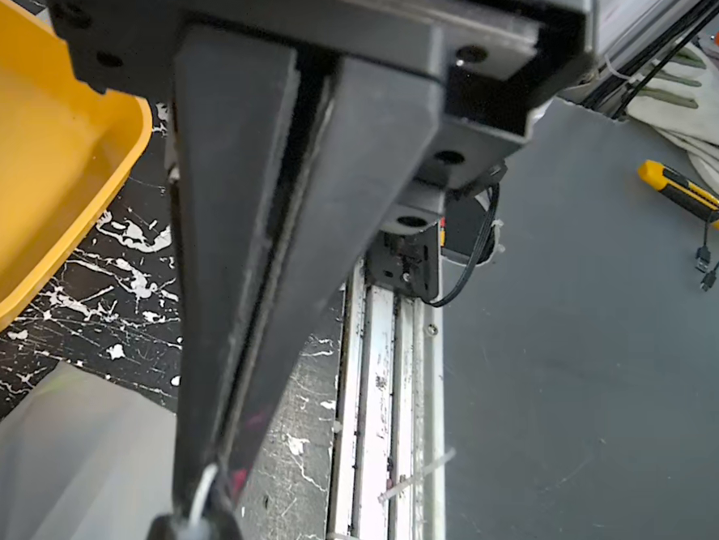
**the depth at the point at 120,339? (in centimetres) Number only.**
39.8

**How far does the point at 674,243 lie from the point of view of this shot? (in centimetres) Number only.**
75.0

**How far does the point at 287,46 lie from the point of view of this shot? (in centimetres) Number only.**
9.3

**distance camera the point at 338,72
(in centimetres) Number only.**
9.6

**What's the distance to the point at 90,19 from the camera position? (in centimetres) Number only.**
8.8

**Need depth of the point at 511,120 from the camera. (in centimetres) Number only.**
12.2

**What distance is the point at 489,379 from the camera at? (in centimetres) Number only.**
54.7

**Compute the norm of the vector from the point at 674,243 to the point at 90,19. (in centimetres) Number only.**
76.7

